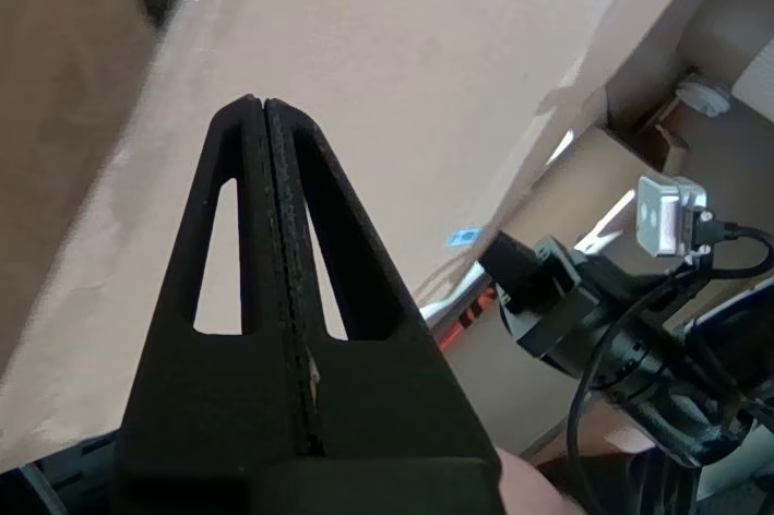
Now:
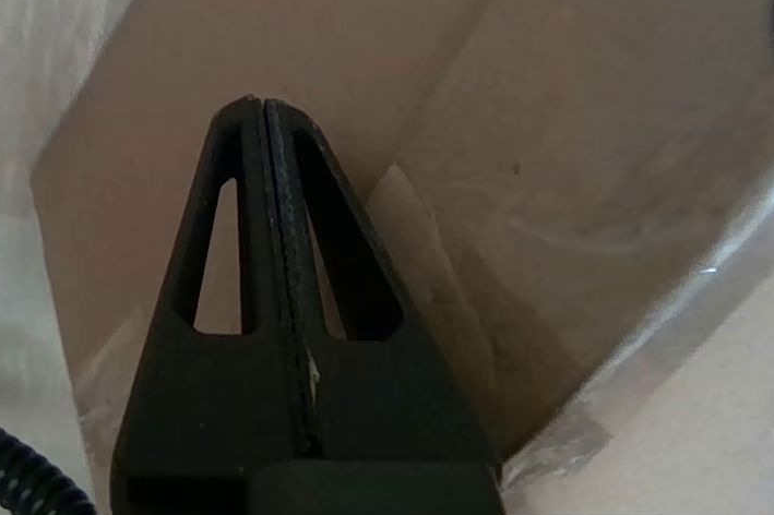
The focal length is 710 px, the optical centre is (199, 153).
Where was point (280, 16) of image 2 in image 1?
out of view
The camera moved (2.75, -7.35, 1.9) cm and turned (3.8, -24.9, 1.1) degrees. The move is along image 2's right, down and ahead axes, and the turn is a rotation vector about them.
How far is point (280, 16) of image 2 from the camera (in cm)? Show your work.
Match in image 1: out of view, so can't triangulate
Depth ≈ 16.1 cm
